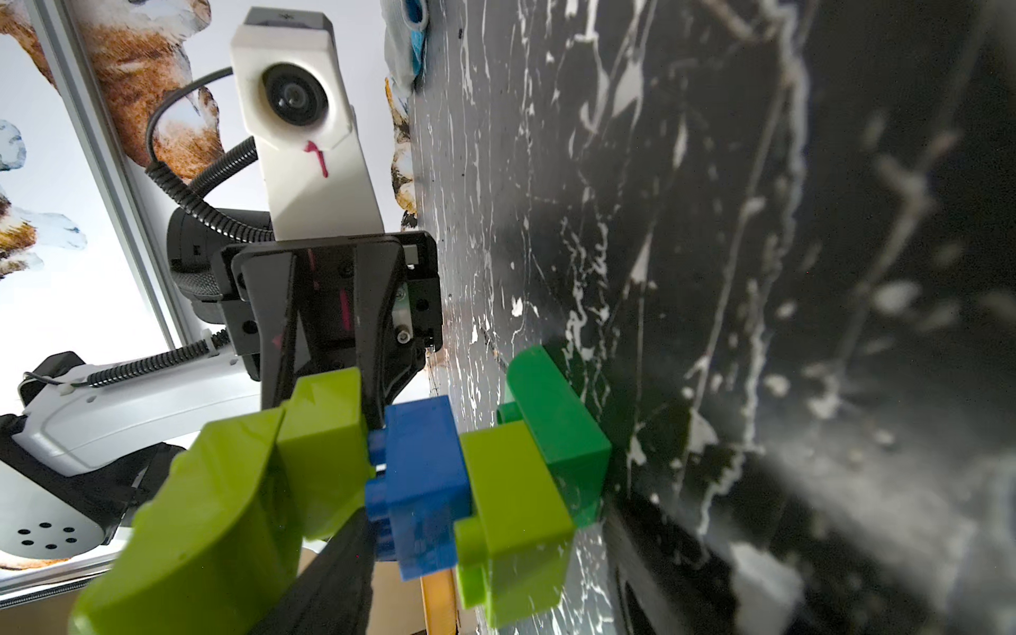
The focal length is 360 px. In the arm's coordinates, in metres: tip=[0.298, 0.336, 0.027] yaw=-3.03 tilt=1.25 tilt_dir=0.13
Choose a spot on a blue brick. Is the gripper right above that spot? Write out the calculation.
Blue brick: at (418, 499)
Where the gripper would land: (584, 497)
Offset right in the image ≈ 0.000 m
Offset up in the image ≈ 0.018 m
Image right, in the arm's axes = (cos(yaw), sin(yaw)) = (cos(-3.03), sin(-3.03)) = (-0.994, -0.111)
Image up, in the arm's axes = (-sin(yaw), cos(yaw)) = (0.111, -0.994)
Move = offset right * image right + offset up * image up = 0.000 * (-0.994, -0.111) + 0.018 * (0.111, -0.994) = (0.002, -0.018) m
Target = tip + move = (0.298, 0.336) + (0.002, -0.018) = (0.300, 0.318) m
Distance to move = sqrt(0.002^2 + (-0.018)^2) = 0.018 m
Lined up (within 0.02 m)? 0.018 < 0.02, so yes
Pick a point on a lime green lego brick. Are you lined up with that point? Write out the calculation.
Lime green lego brick: at (202, 572)
Where the gripper would land: (584, 497)
Offset right in the image ≈ 0.008 m, ignoring height (the point only appears left of the landing spot because of the viewpoint)
Offset up in the image ≈ 0.024 m, ignoring height (the point only appears below the landing spot because of the viewpoint)
Image right, in the arm's axes = (cos(yaw), sin(yaw)) = (cos(-3.03), sin(-3.03)) = (-0.994, -0.111)
Image up, in the arm's axes = (-sin(yaw), cos(yaw)) = (0.111, -0.994)
Move = offset right * image right + offset up * image up = 0.008 * (-0.994, -0.111) + 0.024 * (0.111, -0.994) = (-0.005, -0.025) m
Target = tip + move = (0.298, 0.336) + (-0.005, -0.025) = (0.293, 0.311) m
Distance to move = sqrt((-0.005)^2 + (-0.025)^2) = 0.025 m
Lined up (within 0.02 m)? 0.025 >= 0.02, so no
